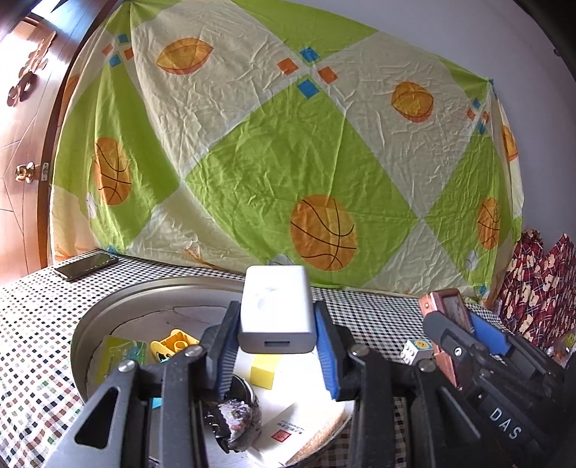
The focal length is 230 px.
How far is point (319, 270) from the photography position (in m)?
0.50

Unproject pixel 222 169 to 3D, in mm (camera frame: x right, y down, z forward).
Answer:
(-131, -132, 438)

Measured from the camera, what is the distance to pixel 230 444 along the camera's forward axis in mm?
92

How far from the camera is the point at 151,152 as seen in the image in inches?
16.73

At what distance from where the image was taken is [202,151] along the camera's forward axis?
42.7cm

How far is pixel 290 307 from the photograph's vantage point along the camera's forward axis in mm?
107

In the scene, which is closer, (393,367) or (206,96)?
(393,367)

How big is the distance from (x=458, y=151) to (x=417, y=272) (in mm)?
359

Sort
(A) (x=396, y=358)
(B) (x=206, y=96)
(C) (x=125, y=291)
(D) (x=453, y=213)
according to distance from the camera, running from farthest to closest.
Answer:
(D) (x=453, y=213) > (B) (x=206, y=96) > (A) (x=396, y=358) > (C) (x=125, y=291)

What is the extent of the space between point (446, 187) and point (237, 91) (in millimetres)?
550

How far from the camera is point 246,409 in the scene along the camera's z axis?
11.8cm

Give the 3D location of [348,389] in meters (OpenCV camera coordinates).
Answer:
(0.021, 0.051, 0.062)

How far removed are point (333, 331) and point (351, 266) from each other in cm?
43.1

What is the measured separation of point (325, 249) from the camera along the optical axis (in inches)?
19.15

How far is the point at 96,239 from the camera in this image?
17.35 inches

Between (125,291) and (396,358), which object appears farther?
(396,358)

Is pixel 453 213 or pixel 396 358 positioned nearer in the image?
pixel 396 358

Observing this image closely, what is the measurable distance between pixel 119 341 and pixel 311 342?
19.8 centimetres

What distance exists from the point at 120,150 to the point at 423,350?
70.2 cm

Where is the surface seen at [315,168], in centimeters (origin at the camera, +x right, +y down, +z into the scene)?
(5.7, -13.4, 45.3)

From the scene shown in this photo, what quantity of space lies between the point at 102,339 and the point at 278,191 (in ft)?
1.29

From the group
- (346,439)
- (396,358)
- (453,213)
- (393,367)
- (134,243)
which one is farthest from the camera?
(453,213)

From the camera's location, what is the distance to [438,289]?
530 millimetres
